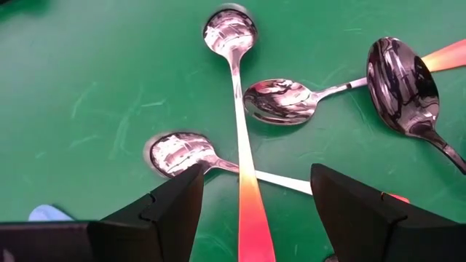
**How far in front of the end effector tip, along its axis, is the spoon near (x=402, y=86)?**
about 43 millimetres

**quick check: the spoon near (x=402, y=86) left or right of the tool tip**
right

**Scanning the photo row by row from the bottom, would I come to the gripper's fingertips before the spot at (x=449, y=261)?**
no

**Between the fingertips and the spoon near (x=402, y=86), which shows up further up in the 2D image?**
the spoon near (x=402, y=86)

